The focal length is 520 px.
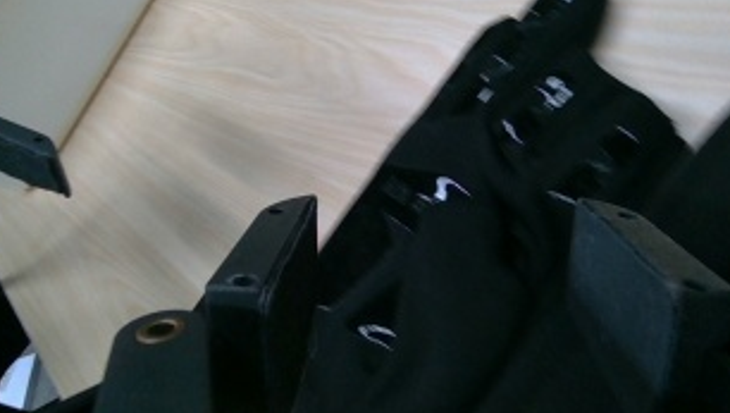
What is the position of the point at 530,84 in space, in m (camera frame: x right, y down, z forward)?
(0.061, -0.045, 0.186)

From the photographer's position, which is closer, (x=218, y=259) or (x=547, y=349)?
(x=547, y=349)

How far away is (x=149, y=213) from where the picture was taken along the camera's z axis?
0.34m

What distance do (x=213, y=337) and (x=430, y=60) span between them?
195mm

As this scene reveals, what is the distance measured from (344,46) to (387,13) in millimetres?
29

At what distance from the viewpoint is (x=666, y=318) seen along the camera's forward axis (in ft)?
0.23

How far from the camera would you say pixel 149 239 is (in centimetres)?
32.9

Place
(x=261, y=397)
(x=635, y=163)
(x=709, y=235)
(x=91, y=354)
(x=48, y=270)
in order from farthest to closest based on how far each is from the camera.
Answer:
1. (x=48, y=270)
2. (x=91, y=354)
3. (x=635, y=163)
4. (x=709, y=235)
5. (x=261, y=397)

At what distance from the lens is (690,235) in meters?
0.14

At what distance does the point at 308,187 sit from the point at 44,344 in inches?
9.37

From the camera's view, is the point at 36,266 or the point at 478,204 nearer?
the point at 478,204

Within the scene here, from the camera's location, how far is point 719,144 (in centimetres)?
14.3

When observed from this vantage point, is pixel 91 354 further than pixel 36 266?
No

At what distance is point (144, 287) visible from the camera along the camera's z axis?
314mm

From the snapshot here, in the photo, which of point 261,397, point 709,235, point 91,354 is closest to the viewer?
point 261,397

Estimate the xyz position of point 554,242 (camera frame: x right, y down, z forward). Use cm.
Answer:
(6.1, 1.1, 16.3)

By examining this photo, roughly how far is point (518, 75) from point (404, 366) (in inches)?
4.46

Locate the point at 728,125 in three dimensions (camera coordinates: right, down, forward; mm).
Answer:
(106, -24, 145)

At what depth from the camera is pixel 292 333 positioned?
8.3 centimetres

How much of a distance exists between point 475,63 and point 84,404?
0.18 metres

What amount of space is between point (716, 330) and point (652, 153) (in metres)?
0.10

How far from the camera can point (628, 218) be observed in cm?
8.8

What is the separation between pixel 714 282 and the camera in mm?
67
